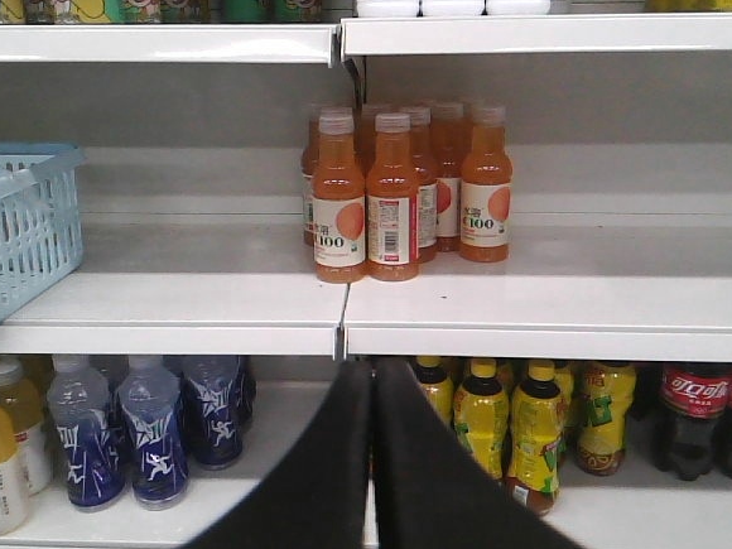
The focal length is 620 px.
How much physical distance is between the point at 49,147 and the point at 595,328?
675 millimetres

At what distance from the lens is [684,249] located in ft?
2.761

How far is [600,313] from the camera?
66.6 cm

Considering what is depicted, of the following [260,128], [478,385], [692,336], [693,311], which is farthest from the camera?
[260,128]

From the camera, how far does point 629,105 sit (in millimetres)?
883

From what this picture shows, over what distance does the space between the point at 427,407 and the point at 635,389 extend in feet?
2.903

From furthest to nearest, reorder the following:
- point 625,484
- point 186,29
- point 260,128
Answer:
point 260,128
point 625,484
point 186,29

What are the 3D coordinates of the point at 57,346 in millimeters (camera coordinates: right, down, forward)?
(-323, 75, 666)

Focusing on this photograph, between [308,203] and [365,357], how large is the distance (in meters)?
0.221

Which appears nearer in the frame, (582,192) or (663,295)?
(663,295)

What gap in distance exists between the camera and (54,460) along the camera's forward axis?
2.904 ft

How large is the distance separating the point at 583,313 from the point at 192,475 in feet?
1.868

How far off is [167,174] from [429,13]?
0.512 meters

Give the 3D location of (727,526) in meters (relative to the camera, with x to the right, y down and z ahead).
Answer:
(0.445, 0.311, 0.783)

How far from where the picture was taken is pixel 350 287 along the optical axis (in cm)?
74.2

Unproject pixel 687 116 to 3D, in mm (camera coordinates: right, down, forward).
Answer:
(455, -224, 882)

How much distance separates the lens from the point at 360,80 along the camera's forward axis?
2.928ft

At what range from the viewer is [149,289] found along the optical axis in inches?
29.29

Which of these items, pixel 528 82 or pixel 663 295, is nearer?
pixel 663 295

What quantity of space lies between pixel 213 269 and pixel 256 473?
30.1 centimetres

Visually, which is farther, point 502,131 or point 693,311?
point 502,131

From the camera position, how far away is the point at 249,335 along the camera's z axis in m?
0.658

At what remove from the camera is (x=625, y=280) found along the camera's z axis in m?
0.746
